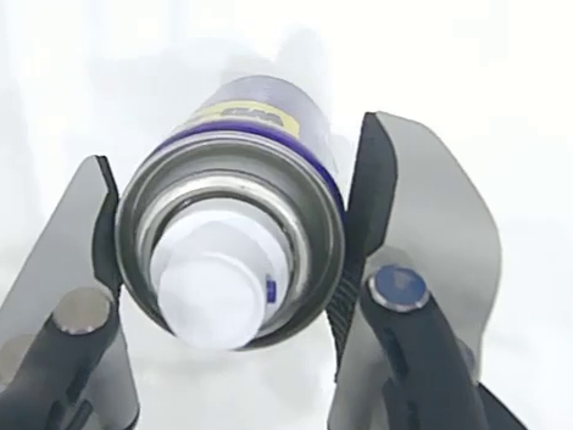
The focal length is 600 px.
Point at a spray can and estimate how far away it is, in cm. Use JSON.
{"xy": [233, 213], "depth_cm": 9.2}
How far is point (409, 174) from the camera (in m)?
0.103
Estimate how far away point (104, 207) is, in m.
0.110
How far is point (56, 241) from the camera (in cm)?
10.3
